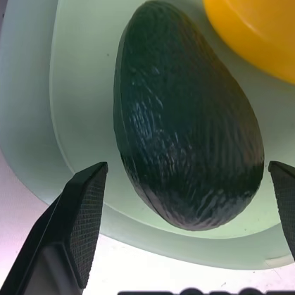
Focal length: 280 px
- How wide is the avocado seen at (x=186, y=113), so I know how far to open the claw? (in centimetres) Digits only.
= 5.3
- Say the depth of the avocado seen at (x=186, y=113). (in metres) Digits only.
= 0.097
